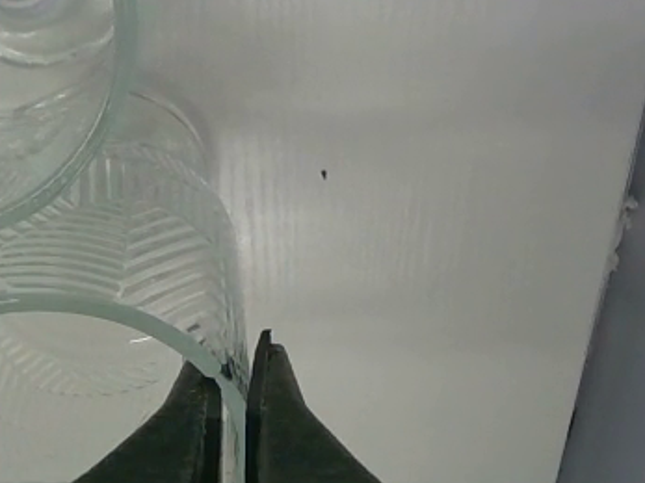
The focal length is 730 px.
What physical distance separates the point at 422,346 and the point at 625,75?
4.33 inches

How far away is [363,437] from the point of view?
272 mm

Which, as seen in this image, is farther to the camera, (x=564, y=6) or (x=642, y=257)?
(x=642, y=257)

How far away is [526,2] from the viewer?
0.22 metres

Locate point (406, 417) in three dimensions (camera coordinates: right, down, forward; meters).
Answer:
(0.031, 0.065, 0.272)

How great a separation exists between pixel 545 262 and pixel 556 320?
0.96 inches

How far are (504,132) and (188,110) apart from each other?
99 mm

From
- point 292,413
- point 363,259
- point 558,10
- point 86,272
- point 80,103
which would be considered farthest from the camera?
point 363,259

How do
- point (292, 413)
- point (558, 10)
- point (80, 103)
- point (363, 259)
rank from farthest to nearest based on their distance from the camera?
1. point (363, 259)
2. point (558, 10)
3. point (80, 103)
4. point (292, 413)

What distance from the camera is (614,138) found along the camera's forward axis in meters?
0.24

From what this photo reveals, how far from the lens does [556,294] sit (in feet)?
0.86

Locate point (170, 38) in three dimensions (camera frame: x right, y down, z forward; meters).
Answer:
(-0.043, -0.058, 0.206)

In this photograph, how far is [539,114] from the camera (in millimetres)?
234

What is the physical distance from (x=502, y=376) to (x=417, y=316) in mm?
44

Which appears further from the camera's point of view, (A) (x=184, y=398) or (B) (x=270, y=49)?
(B) (x=270, y=49)

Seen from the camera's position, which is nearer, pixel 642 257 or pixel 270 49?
pixel 270 49

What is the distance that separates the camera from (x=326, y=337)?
25.3cm

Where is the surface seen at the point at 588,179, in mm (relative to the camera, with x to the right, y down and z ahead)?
(87, -20, 246)

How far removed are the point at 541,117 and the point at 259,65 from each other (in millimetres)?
91

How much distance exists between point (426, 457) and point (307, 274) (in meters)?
0.09

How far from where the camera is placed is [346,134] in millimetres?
226

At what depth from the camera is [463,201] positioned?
24.2 cm

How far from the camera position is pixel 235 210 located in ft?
0.75
